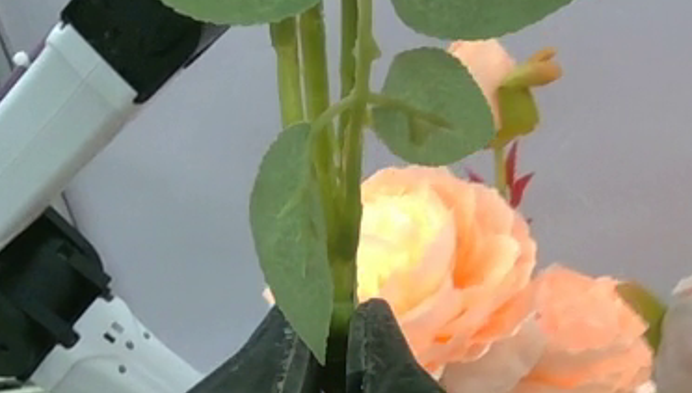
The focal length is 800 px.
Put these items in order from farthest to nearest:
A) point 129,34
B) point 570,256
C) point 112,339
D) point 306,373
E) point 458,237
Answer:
1. point 570,256
2. point 112,339
3. point 129,34
4. point 458,237
5. point 306,373

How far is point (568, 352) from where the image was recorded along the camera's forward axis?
0.671ft

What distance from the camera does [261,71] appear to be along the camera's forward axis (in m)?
0.754

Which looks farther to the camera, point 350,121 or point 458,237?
point 458,237

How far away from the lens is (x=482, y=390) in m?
0.194

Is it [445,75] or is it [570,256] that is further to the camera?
[570,256]

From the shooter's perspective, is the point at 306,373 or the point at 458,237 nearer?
the point at 306,373

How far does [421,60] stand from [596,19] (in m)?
0.642

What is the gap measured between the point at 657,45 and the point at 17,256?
0.560m

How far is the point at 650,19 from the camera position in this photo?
27.82 inches

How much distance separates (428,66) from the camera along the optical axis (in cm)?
12.1

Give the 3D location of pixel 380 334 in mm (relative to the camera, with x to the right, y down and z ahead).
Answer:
(5, 20, 116)

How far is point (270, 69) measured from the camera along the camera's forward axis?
752mm

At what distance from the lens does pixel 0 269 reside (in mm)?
489

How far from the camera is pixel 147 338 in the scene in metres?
0.548

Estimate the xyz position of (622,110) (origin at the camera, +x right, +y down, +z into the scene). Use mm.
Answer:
(262, -81, 746)

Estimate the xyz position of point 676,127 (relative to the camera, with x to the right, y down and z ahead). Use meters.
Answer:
(0.315, -0.066, 0.750)

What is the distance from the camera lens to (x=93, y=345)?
512mm

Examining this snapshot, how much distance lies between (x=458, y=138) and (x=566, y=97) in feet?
2.146

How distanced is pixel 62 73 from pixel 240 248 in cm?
46.2

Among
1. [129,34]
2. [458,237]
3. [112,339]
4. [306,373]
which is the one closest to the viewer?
[306,373]

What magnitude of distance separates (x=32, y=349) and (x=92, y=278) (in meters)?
0.063

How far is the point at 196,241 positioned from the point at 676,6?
51.9 cm
